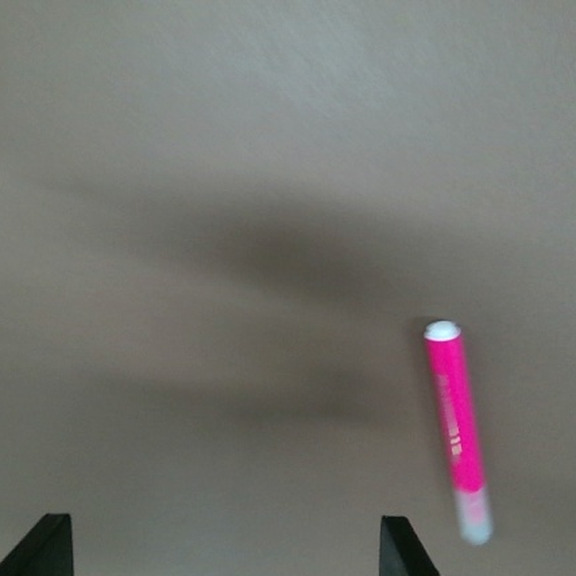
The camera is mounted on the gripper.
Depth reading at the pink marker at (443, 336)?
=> roughly 25.8 centimetres
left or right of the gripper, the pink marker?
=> right
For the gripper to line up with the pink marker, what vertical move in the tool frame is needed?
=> up 5.0 centimetres
